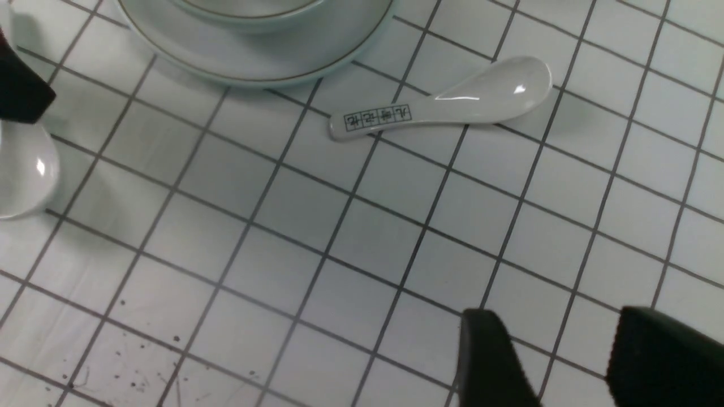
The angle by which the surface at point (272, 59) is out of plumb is 89°.
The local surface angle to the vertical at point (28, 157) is 89°.
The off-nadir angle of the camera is 14°.
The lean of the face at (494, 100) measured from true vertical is 63°.
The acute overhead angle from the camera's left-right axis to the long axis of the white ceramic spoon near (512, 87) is 7°.
